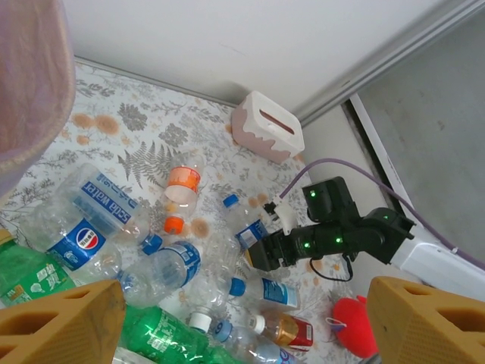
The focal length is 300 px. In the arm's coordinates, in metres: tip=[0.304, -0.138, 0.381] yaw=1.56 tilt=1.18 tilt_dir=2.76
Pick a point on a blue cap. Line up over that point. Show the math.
Blue cap: pixel (223, 330)
Going straight down, the gripper lands at: (28, 359)
Offset right in the picture ≈ 0.250 m
Offset up in the picture ≈ 0.048 m
Picture right, in the arm's axes = (cos(yaw), sin(yaw)) = (cos(1.56), sin(1.56)) = (0.011, 1.000)
Picture up, in the arm's axes = (-sin(yaw), cos(yaw)) = (-1.000, 0.011)
Move = offset right × picture right + offset up × picture up = 0.250 × (0.011, 1.000) + 0.048 × (-1.000, 0.011) = (-0.045, 0.251) m
Target = tip + move = (0.304, -0.138) + (-0.045, 0.251) = (0.259, 0.113) m
Length of the move = √((-0.045)² + 0.251²) = 0.255 m
Already lined up (within 0.02 m)? 0.255 ≥ 0.02, so no
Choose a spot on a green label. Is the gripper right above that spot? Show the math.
Green label: pixel (39, 283)
Going straight down, the gripper lands at: (28, 359)
Offset right in the picture ≈ -0.023 m, ignoring height (the point only appears right of the landing spot because of the viewpoint)
Offset up in the picture ≈ 0.066 m
Picture right, in the arm's axes = (cos(yaw), sin(yaw)) = (cos(1.56), sin(1.56)) = (0.011, 1.000)
Picture up, in the arm's axes = (-sin(yaw), cos(yaw)) = (-1.000, 0.011)
Move = offset right × picture right + offset up × picture up = -0.023 × (0.011, 1.000) + 0.066 × (-1.000, 0.011) = (-0.066, -0.022) m
Target = tip + move = (0.304, -0.138) + (-0.066, -0.022) = (0.238, -0.160) m
Length of the move = √((-0.066)² + (-0.022)²) = 0.070 m
Lined up (within 0.02 m)? 0.070 ≥ 0.02, so no
